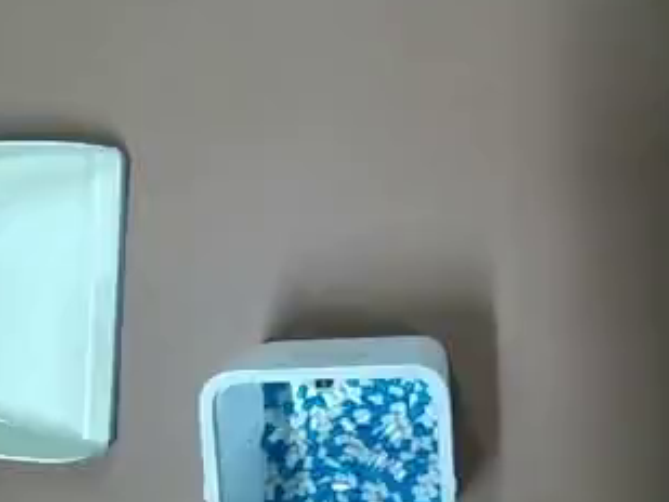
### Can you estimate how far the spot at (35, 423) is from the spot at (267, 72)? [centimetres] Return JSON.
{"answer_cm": 31}

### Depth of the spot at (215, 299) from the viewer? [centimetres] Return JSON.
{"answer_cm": 63}

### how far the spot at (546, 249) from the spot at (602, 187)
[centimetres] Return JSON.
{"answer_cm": 6}

